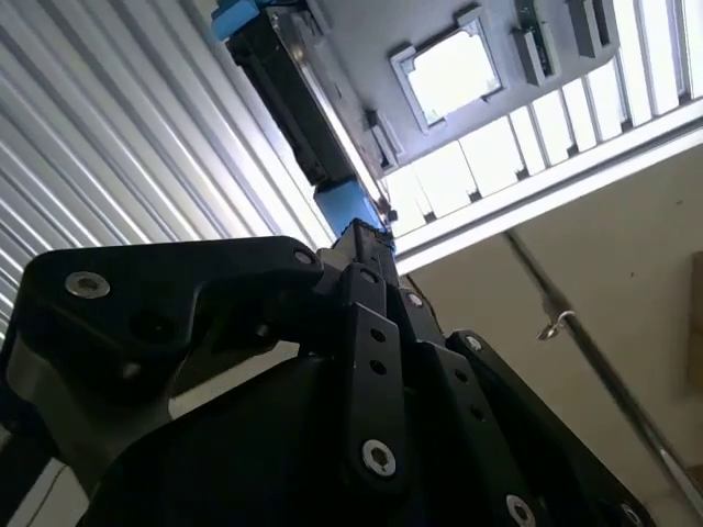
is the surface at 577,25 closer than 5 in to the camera No
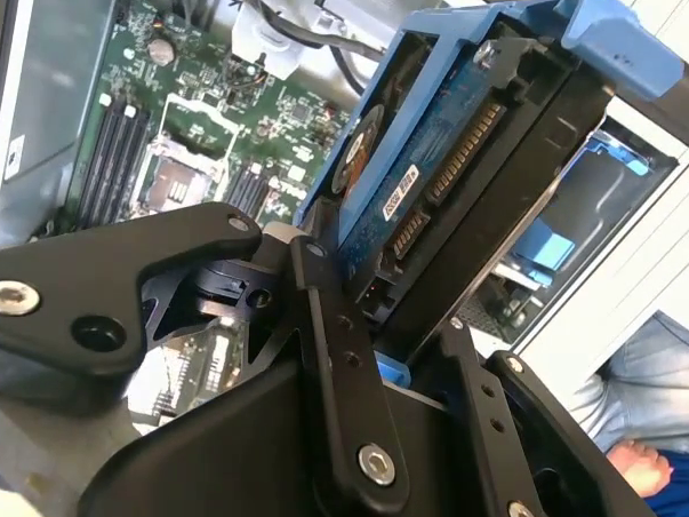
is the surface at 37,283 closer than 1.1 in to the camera No
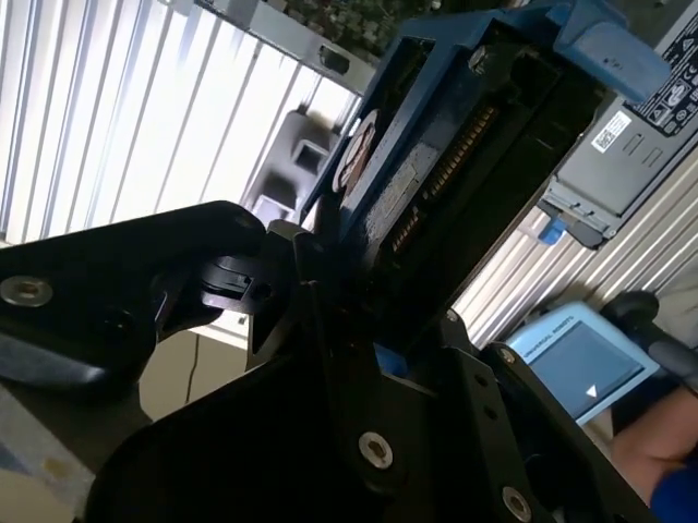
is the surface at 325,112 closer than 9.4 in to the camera No
